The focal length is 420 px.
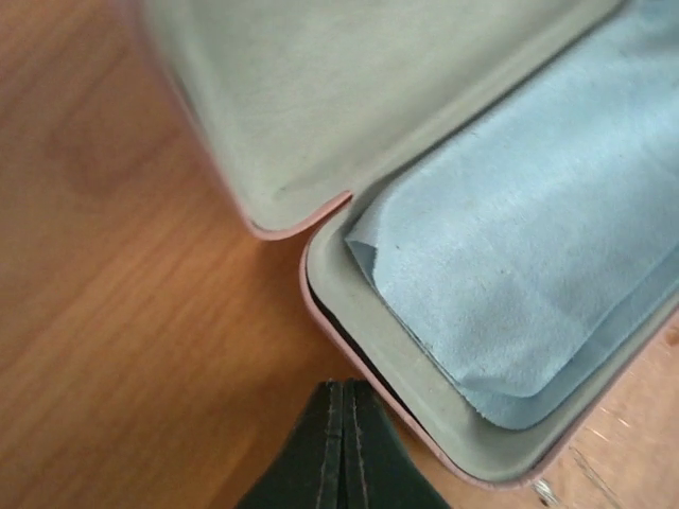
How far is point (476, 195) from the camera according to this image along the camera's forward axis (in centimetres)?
10.4

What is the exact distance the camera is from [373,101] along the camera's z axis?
4.30 inches

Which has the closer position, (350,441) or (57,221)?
(350,441)

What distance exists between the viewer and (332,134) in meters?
0.107

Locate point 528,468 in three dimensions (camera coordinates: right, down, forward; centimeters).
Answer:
(4.4, 4.8, 9.3)

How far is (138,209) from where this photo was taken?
0.105 metres

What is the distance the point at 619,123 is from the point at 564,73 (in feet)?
0.069

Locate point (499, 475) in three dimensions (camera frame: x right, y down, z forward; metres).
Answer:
(0.036, 0.049, 0.091)

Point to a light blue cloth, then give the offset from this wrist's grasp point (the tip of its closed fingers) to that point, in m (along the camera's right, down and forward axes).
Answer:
[530, 233], offset (0.049, -0.040, 0.011)

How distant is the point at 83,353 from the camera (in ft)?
0.314

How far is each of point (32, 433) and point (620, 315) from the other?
14.2 cm

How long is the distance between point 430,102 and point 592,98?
46 millimetres

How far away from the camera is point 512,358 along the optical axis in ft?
0.323

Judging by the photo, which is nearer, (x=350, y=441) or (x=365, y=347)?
(x=350, y=441)

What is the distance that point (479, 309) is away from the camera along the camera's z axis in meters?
0.100

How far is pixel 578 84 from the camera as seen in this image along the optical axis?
11.3cm

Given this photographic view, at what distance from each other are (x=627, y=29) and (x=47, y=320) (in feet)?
0.578

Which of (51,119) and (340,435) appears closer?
(340,435)
